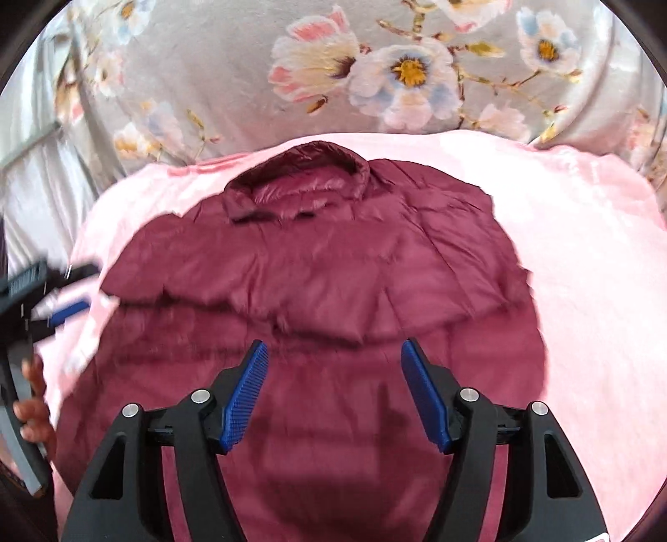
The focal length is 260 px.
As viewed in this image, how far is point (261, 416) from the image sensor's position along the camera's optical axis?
163mm

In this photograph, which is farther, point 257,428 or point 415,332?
point 415,332

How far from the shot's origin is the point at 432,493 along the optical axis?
10.6 cm

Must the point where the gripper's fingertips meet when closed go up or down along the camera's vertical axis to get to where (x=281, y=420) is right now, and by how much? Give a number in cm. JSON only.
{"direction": "down", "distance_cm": 6.1}

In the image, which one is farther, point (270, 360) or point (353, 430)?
point (270, 360)

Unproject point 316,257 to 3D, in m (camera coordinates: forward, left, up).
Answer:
(0.272, 0.019, 0.024)

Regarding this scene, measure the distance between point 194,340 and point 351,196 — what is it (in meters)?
0.241

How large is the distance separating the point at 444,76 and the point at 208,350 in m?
0.561

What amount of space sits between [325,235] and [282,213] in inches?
3.75

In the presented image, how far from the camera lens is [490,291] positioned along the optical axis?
7.77 inches

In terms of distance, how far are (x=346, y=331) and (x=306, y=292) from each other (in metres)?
0.060

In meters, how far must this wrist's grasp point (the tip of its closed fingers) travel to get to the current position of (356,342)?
0.066

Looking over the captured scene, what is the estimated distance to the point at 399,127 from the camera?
46.4 cm

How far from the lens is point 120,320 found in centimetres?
27.3

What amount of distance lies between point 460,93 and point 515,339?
0.467 m

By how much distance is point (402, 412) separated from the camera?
14.7 centimetres

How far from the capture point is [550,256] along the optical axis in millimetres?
216

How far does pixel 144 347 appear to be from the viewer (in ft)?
0.748

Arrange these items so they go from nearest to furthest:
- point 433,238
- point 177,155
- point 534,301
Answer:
point 534,301 → point 433,238 → point 177,155

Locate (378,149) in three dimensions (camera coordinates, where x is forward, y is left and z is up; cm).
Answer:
(42.7, -8.1, 24.0)

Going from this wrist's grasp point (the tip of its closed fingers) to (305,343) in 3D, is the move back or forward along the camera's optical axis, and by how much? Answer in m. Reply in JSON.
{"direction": "forward", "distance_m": 0.072}

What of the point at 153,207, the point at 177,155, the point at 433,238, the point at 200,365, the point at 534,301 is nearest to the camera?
the point at 534,301

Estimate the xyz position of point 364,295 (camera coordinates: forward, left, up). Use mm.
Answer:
(224, -26, -13)

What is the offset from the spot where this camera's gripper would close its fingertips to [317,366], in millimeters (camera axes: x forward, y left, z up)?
(56, 14, -28)

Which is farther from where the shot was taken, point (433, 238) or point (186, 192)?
point (186, 192)

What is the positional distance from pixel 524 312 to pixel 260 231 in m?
0.317

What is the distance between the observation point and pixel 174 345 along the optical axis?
0.222 m
